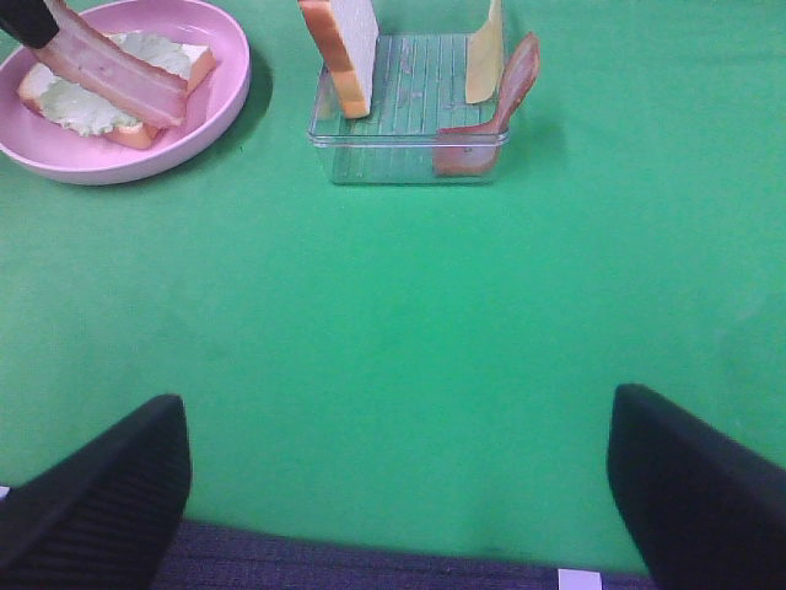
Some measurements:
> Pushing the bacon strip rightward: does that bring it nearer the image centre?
yes
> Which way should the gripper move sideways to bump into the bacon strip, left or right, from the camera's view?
left
